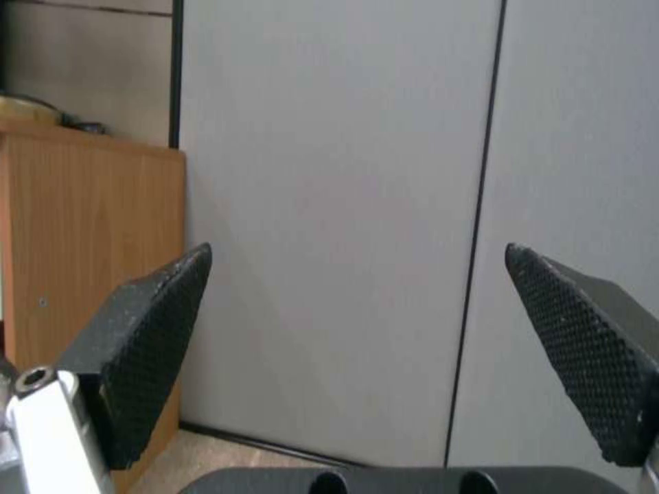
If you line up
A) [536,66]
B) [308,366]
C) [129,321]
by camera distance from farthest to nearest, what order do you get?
[308,366] > [536,66] > [129,321]

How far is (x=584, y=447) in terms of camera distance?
0.555m

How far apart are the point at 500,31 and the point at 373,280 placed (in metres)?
0.348

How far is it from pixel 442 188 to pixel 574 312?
47.2 cm

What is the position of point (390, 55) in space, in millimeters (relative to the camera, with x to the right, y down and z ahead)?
(95, -229, 525)

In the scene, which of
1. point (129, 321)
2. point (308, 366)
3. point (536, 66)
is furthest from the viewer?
point (308, 366)

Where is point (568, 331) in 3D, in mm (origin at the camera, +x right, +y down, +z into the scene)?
(66, 17, 92)

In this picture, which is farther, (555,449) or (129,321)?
(555,449)

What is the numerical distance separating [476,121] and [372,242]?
21.7 cm

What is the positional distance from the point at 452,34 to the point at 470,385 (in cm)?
43.5

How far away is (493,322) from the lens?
0.554 metres

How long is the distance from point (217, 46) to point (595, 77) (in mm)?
594

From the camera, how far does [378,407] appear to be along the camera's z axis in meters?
0.620

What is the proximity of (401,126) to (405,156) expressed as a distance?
0.037 meters

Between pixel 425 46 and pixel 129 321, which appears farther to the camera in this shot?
pixel 425 46

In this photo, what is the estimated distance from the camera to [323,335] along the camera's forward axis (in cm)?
62.1

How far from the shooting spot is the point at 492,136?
1.684 feet

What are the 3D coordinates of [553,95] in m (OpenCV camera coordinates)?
(0.329, -0.169, 0.486)

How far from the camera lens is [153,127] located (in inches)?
24.80

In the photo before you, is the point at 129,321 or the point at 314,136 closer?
the point at 129,321

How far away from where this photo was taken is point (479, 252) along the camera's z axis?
21.37 inches

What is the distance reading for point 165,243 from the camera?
598 mm

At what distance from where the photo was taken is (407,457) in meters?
0.626
